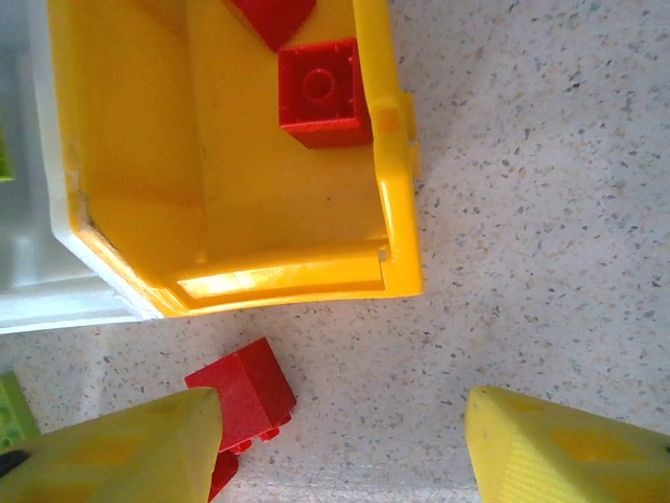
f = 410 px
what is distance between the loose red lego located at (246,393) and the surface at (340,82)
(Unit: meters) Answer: 0.138 meters
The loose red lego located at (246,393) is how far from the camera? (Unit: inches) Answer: 7.2 inches
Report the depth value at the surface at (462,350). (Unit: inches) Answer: 7.5 inches
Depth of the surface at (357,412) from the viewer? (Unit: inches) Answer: 8.0 inches
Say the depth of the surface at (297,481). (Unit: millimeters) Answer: 212 millimeters
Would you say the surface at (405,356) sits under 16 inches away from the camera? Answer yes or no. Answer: yes
